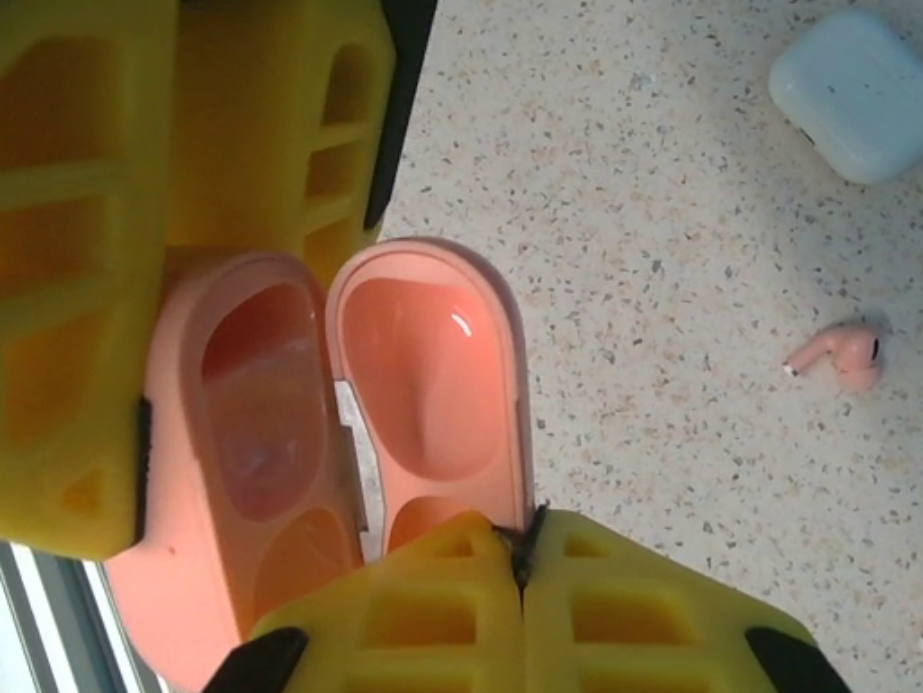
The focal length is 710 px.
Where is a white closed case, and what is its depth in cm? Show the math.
Location: (864, 94)
Edges: (806, 33), (920, 160)
Size in pixels = sqrt((920 - 806)^2 + (160 - 33)^2) = 171 px
Actual size ≈ 5.9 cm
Depth = focal length * actual size / size in pixels = 710 * 5.9 / 171 = 24.5 cm
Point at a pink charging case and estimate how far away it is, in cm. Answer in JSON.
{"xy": [259, 443], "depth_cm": 7.7}
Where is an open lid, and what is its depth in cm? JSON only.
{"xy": [425, 380], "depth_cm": 8.3}
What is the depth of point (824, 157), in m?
0.259
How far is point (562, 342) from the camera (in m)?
0.270
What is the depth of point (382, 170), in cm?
9.8
